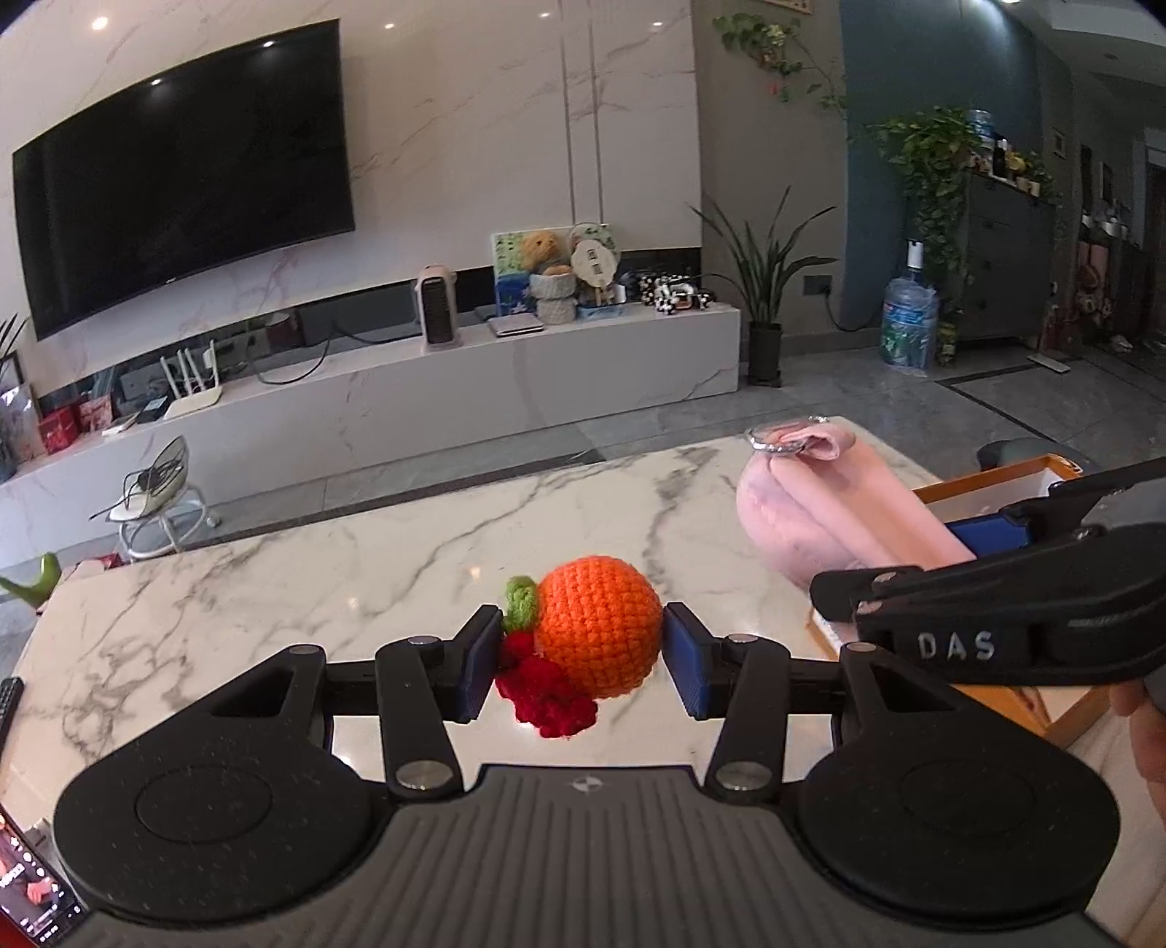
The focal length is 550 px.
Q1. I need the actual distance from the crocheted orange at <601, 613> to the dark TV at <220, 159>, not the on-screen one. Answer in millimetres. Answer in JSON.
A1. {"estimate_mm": 1728}

